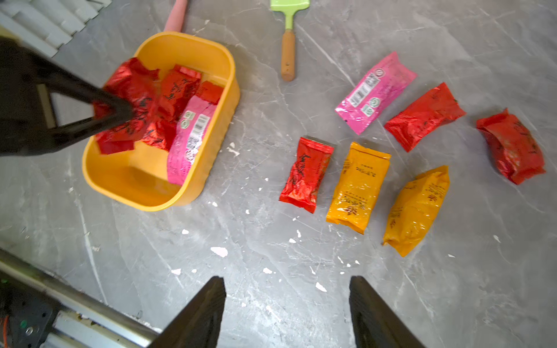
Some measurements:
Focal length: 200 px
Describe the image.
A yellow bin with red and pink packets sits on a grey surface, with more red, pink and orange-yellow packets lying beside it and dark gripper parts at the edges.
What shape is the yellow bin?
rectangular with rounded corners
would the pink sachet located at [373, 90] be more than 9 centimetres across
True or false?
False.
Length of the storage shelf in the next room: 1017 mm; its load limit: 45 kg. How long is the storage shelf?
1017 mm
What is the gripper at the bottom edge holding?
nothing
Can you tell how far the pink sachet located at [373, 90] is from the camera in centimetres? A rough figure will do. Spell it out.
Twenty-nine centimetres.
